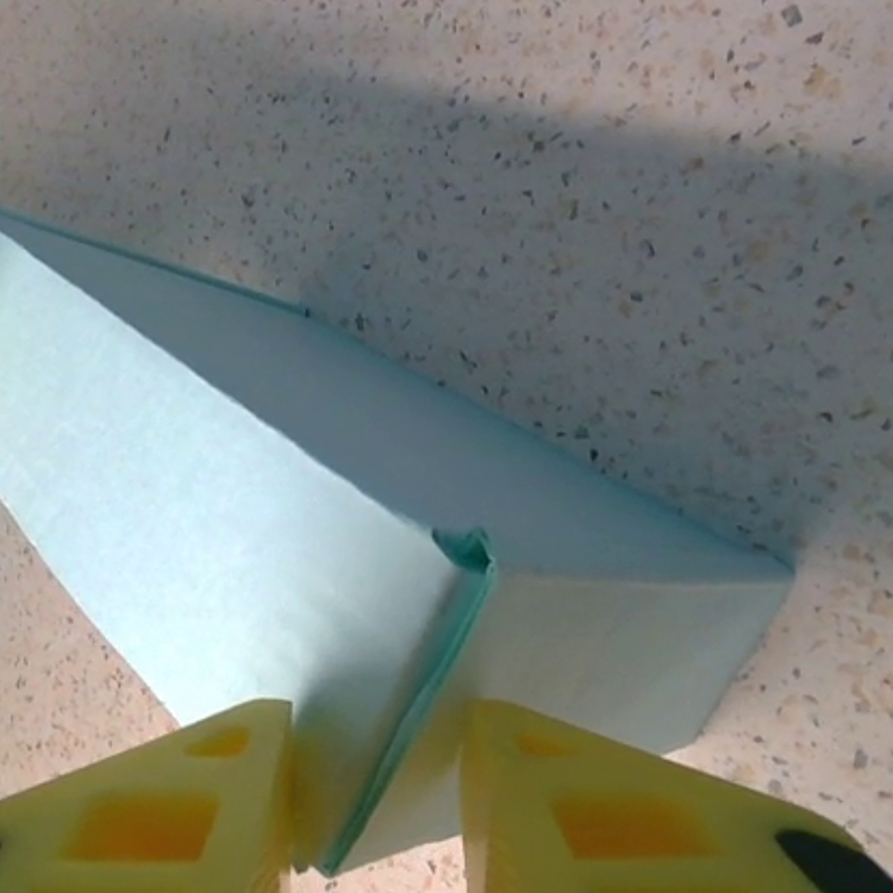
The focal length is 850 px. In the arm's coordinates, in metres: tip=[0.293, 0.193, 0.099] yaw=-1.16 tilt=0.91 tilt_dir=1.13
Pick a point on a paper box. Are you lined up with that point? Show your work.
Paper box: pixel (177, 489)
Going straight down, the gripper lands at: (383, 743)
Gap right in the picture ≈ -0.029 m
Gap up in the picture ≈ 0.030 m
Picture right, in the arm's axes = (cos(yaw), sin(yaw)) = (cos(-1.16), sin(-1.16)) = (0.399, -0.917)
Picture up, in the arm's axes = (-sin(yaw), cos(yaw)) = (0.917, 0.399)
Move = gap right · picture right + gap up · picture up = -0.029 · (0.399, -0.917) + 0.030 · (0.917, 0.399) = (0.016, 0.039) m
Goal = tip + move = (0.293, 0.193) + (0.016, 0.039) = (0.309, 0.232) m
Length of the move = √(0.016² + 0.039²) = 0.042 m
Lined up (within 0.02 m)? 0.042 ≥ 0.02, so no
